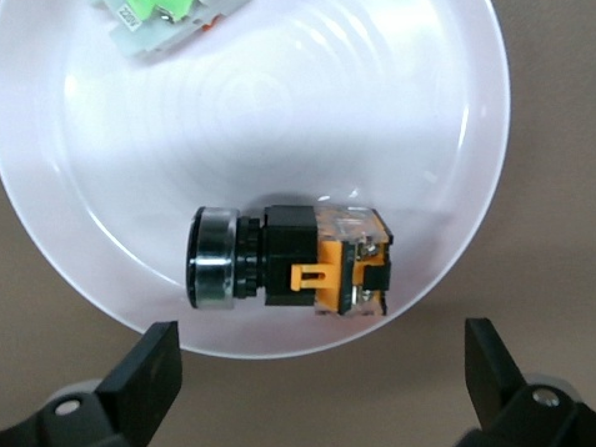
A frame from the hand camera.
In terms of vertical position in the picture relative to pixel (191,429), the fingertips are further up.
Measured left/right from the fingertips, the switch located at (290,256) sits 1 centimeter to the left.
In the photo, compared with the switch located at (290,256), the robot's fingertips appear lower.
